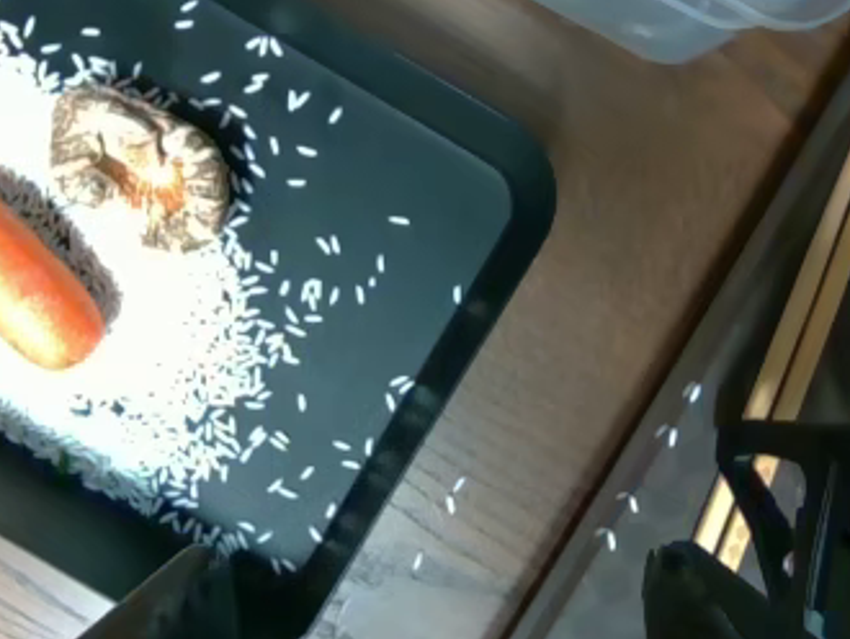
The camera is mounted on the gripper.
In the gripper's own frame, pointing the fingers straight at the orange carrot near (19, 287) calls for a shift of 13 cm left and 4 cm down.
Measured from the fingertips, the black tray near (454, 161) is 21 cm away.
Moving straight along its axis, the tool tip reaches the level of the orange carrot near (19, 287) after 16 cm.
